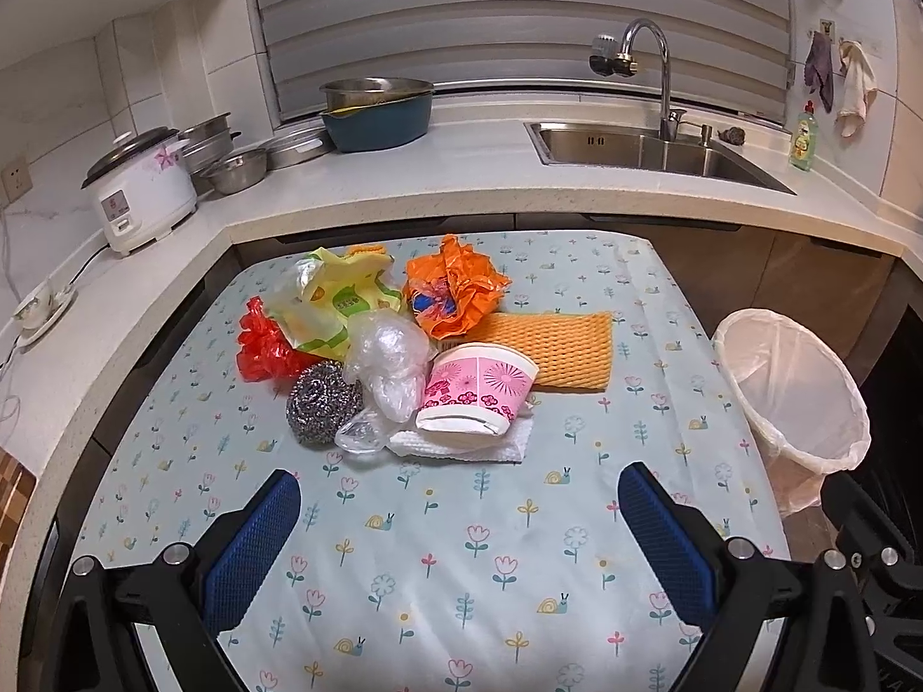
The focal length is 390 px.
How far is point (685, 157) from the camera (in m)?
0.832
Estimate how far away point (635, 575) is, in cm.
21.3
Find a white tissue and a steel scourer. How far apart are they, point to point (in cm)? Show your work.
White tissue: at (462, 447), depth ≈ 28.1 cm
Steel scourer: at (322, 403), depth ≈ 30.5 cm
Difference in the image plane ≈ 11.7 cm
Depth difference = 30.5 - 28.1 = 2.4 cm
Straight-line distance = sqrt(difference in the image plane^2 + depth difference^2) = sqrt(11.7^2 + 2.4^2) = 11.9 cm
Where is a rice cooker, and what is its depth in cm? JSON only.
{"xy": [141, 193], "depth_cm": 54.4}
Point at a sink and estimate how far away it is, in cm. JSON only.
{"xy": [640, 149], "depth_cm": 87.5}
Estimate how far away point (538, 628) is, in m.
0.199
